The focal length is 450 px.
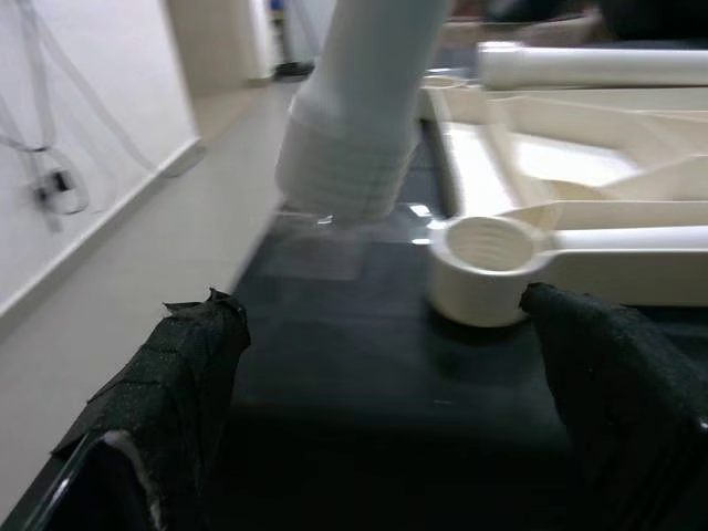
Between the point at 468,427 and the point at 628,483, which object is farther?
the point at 468,427

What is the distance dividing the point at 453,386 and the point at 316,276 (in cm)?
10.0

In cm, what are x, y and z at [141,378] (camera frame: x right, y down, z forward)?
(-3.1, 1.6, 6.7)

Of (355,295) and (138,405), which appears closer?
(138,405)

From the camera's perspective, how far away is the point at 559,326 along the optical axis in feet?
0.299

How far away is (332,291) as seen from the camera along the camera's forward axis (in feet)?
0.803

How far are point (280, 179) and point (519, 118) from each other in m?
0.282

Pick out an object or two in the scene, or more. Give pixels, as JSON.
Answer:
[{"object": "empty socket", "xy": [483, 267]}]

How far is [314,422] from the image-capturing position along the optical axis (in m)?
0.191

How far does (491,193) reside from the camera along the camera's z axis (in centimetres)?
31.1

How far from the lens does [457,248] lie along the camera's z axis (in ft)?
0.774

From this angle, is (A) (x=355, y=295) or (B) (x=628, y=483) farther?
(A) (x=355, y=295)

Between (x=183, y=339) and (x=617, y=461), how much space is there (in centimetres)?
7.3

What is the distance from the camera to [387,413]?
0.617 feet

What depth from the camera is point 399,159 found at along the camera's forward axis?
0.207m

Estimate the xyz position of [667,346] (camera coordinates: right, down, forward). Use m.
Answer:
(0.049, 0.012, 0.070)

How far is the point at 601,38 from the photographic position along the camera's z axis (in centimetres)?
88.5

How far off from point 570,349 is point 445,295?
0.131 m
